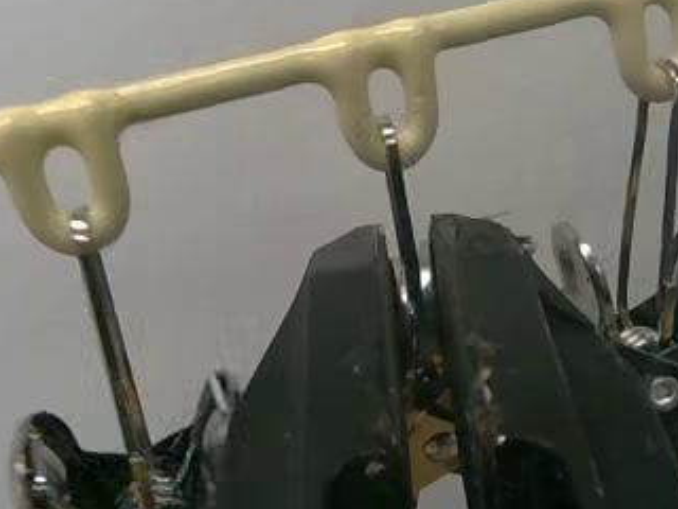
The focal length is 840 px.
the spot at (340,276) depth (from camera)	0.090 metres
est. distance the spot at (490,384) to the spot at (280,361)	0.020 metres
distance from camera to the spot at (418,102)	0.114 metres
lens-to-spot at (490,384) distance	0.070 metres
